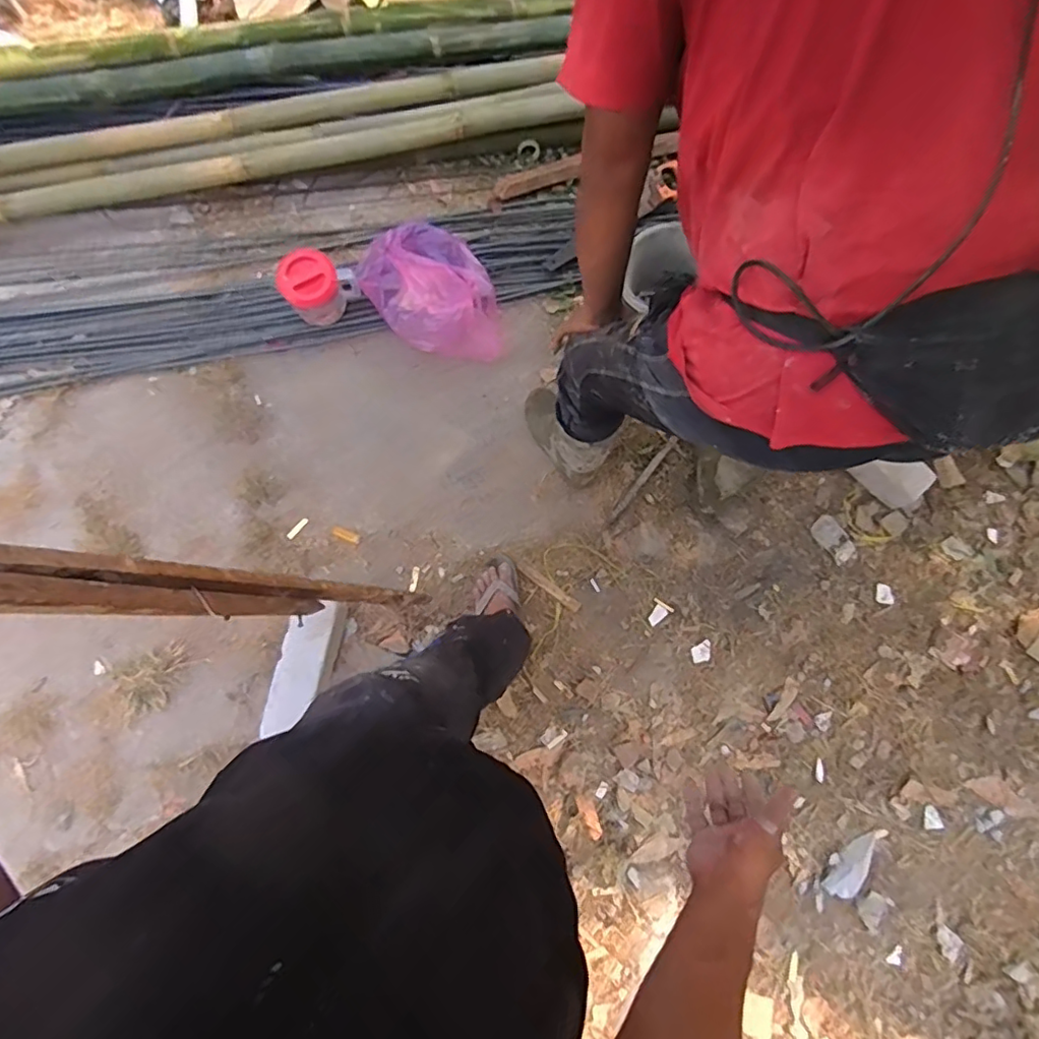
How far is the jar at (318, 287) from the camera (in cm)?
140.9
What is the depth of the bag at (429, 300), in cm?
145.3
